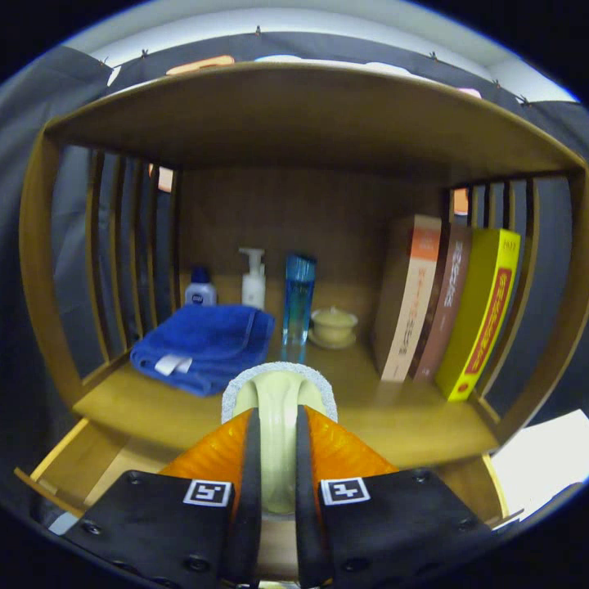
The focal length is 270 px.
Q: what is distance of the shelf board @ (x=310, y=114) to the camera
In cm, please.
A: 21.4 centimeters
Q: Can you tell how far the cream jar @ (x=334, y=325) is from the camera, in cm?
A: 45.7 centimeters
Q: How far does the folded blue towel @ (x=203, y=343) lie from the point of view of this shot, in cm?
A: 35.3 centimeters
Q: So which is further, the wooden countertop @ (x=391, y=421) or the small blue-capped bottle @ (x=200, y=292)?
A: The small blue-capped bottle
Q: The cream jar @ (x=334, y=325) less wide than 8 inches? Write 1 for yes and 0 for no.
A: 1
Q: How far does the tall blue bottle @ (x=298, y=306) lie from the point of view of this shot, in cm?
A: 49.3 centimeters
